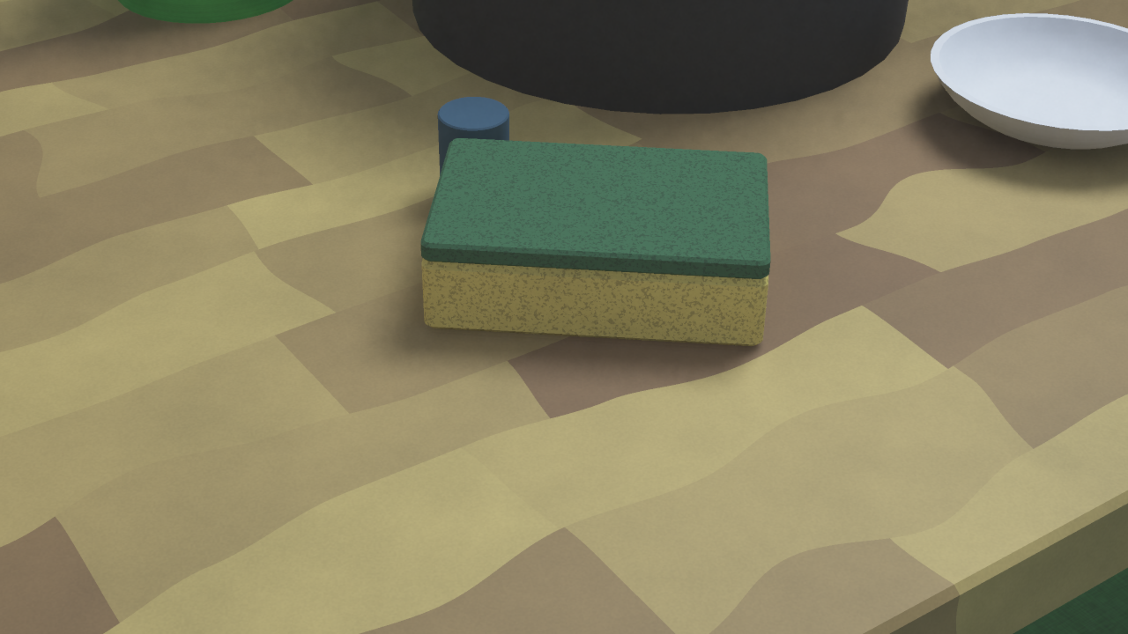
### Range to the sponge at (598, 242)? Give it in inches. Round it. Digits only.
18

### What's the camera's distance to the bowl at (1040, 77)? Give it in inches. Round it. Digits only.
23

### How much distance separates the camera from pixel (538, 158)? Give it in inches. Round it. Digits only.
19

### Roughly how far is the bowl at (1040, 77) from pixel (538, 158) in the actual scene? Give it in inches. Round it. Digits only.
8

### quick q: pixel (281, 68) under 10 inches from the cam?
Nope

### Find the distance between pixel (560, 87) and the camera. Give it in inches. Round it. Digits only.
23

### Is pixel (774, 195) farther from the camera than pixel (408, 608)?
Yep

